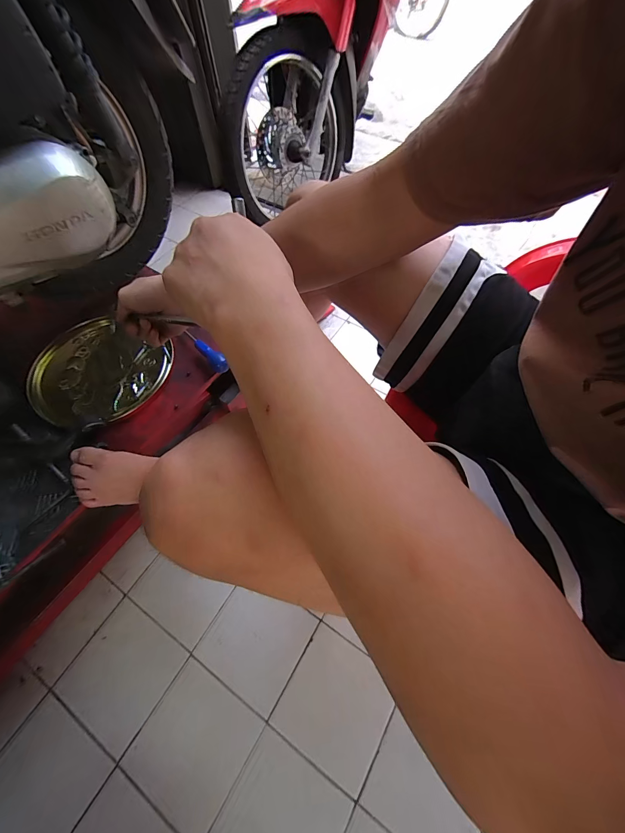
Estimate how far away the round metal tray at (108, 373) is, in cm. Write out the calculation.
Edge pixels: (29, 371), (170, 371)
True span ≈ 27.1 cm
Span in pixels = 170 - 29 = 141 px
Focal length ≈ 320 px
Depth = focal length × true span / span in pixels = 320 × 27.1 / 141 = 61.5 cm
